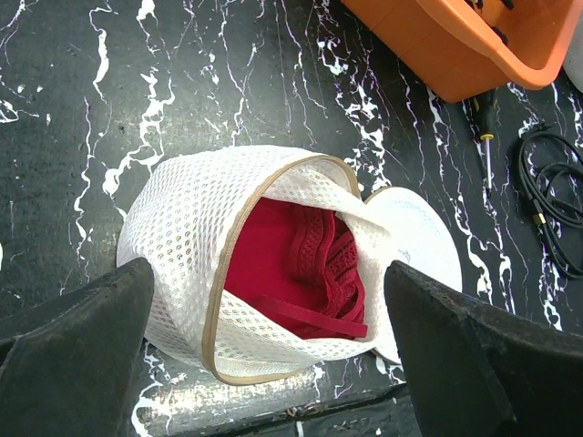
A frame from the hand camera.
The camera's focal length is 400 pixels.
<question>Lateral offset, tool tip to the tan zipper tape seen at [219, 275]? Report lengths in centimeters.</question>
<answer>left by 1.9 cm</answer>
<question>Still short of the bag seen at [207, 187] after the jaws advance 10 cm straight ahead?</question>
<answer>no</answer>
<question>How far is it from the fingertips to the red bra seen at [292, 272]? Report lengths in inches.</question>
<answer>approx. 5.1 in</answer>
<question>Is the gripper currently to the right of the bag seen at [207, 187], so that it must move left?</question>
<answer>yes</answer>
